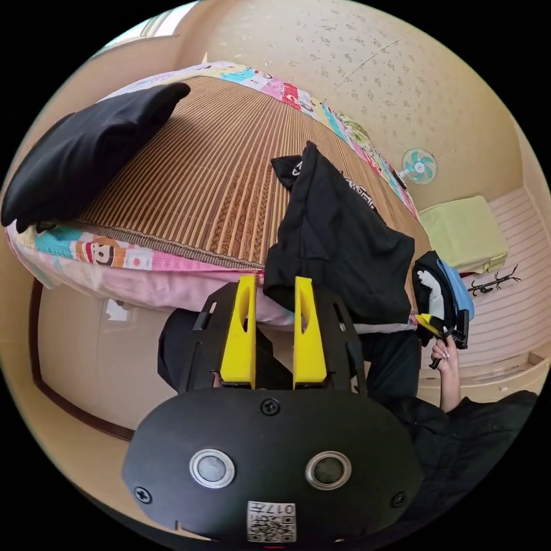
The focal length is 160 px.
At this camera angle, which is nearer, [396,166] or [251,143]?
[251,143]

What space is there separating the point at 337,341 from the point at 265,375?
0.16 m

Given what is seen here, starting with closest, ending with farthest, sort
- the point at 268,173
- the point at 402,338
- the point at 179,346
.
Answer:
the point at 179,346 → the point at 268,173 → the point at 402,338

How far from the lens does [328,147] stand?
45.7cm

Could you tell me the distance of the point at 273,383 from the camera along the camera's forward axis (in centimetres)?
20.1

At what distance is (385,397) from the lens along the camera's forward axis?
1.231 ft

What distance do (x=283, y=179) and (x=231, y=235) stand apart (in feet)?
0.52

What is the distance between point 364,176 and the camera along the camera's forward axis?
56.2 centimetres

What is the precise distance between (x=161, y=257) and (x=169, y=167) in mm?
144

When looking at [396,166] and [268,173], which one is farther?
[396,166]

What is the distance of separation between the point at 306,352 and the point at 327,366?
1.2 centimetres

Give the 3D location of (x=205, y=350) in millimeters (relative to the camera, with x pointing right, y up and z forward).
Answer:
(-34, -33, 69)

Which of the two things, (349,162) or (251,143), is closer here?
(251,143)

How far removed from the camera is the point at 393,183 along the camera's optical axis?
3.108 feet

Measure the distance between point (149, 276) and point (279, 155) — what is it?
1.126 ft

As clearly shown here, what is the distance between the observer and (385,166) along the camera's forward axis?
41.05 inches

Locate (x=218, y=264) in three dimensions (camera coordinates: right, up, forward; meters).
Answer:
(-0.068, 0.019, 0.178)

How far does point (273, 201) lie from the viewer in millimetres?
244

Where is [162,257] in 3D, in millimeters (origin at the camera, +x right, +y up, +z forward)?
(-126, 26, 150)

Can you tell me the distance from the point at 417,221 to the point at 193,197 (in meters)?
1.61

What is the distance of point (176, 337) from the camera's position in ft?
0.59

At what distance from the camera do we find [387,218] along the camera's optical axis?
21.85 inches

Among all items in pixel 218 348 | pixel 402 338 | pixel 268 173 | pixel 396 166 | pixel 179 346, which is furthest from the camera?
pixel 396 166
